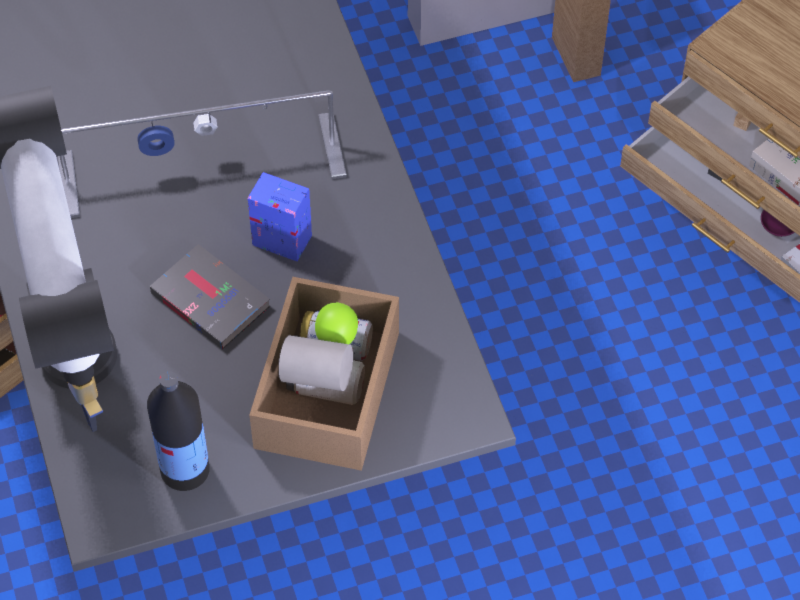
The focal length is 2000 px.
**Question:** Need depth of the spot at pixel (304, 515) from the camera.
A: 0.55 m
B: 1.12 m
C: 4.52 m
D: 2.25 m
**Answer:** C

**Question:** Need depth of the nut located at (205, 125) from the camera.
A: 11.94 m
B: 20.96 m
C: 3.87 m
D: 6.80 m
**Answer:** C

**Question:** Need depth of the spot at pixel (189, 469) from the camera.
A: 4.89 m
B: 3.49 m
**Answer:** B

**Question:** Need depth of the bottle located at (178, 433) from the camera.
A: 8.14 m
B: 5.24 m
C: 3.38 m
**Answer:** C

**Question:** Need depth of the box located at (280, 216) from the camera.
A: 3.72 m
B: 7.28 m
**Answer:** A

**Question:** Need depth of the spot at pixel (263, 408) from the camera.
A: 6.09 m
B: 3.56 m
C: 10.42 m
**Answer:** B

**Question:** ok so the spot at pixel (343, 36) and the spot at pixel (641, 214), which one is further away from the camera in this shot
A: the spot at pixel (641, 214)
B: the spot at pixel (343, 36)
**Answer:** A

